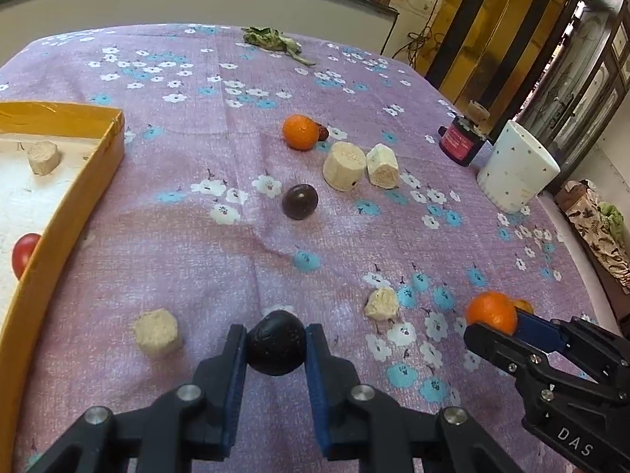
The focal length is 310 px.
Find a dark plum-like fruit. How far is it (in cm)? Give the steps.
Position in the image: (276, 341)
Edge pixels: (276, 310), (276, 376)
Span in the image = 376 - 310 = 66 px
Real span: about 2.7 cm
Distance = focal length * real span / span in the image = 310 * 2.7 / 66 = 12.7 cm
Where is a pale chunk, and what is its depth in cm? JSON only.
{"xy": [42, 157], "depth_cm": 19.4}
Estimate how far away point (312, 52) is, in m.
0.510
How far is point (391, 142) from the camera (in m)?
0.352
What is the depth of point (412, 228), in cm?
26.2
